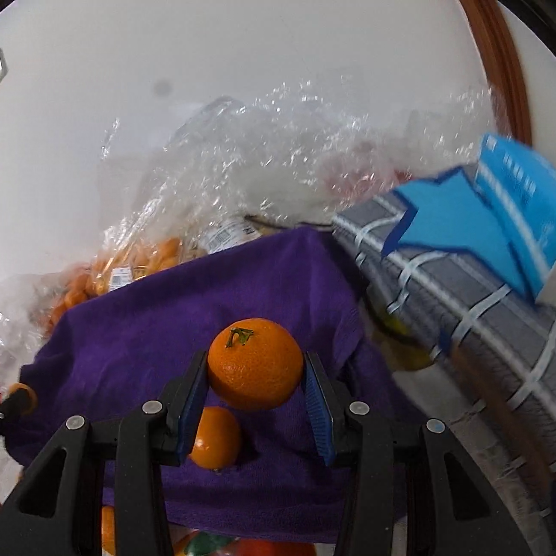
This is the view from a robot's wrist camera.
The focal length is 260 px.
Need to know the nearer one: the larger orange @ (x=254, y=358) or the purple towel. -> the larger orange
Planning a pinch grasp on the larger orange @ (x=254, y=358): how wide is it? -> 38mm
